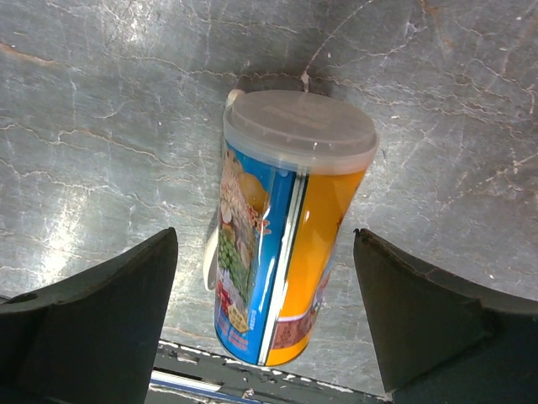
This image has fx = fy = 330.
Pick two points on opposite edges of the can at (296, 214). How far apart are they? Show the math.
Real span ≈ 14.9 cm
Endpoints: (288, 361), (303, 93)
Span in the image = sqrt((303 - 288)^2 + (361 - 93)^2) = 268 px
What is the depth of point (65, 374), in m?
0.069
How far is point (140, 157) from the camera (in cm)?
18.2
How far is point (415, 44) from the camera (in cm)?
15.7
